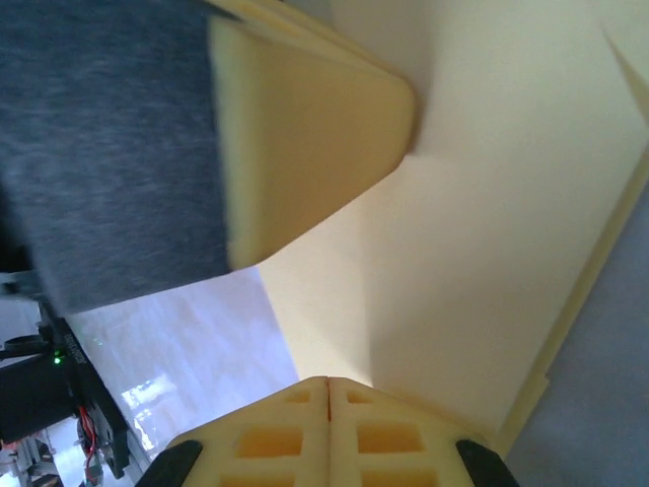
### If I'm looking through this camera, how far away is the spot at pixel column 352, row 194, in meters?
0.070m.

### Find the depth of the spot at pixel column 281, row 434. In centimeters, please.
7.1cm.

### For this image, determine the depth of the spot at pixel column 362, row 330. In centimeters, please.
9.9cm.

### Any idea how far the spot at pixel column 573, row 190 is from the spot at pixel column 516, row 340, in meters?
0.028m.

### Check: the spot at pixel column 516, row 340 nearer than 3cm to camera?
No.

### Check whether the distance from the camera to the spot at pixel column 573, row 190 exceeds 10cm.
No.

